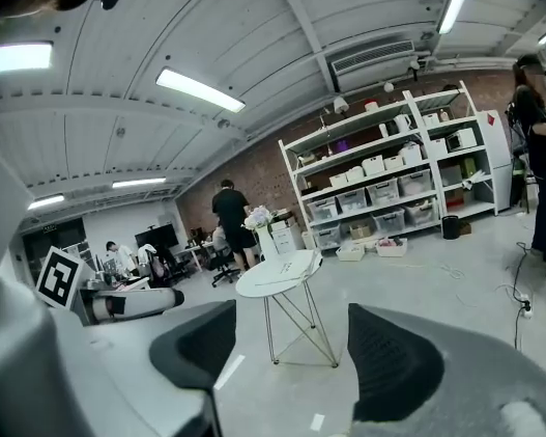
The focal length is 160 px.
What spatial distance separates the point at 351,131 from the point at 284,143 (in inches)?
50.40

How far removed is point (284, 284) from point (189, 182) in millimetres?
4968

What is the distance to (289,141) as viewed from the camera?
2854 mm

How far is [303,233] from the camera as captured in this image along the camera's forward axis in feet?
9.509

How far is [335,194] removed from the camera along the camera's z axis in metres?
2.494

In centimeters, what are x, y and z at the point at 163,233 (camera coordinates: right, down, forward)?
(-341.9, 42.1, 440.5)

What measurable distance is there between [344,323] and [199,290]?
110.31 inches

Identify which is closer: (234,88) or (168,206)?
(234,88)

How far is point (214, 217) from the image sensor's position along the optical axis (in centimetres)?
429.6

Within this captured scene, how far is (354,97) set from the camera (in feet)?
6.826

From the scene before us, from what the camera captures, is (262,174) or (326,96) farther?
(262,174)

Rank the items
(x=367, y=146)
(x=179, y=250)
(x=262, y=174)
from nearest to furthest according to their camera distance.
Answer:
(x=367, y=146) → (x=262, y=174) → (x=179, y=250)

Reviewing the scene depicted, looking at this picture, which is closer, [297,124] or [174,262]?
[297,124]

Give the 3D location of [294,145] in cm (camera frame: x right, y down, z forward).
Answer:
(31.5, -110.3, 225.1)

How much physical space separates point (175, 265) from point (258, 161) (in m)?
3.518

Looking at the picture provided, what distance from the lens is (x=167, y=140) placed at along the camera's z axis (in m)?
2.522

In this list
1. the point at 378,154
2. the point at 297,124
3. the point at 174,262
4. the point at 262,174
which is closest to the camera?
the point at 378,154

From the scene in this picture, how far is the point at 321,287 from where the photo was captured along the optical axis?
5.197 feet

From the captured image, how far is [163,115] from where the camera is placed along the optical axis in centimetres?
170.0

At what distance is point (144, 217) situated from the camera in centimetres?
424.2

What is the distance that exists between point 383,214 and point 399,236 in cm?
43.9

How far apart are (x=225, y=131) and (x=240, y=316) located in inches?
117.94

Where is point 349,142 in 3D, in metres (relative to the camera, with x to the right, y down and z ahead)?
(1.249, -1.276, 2.290)
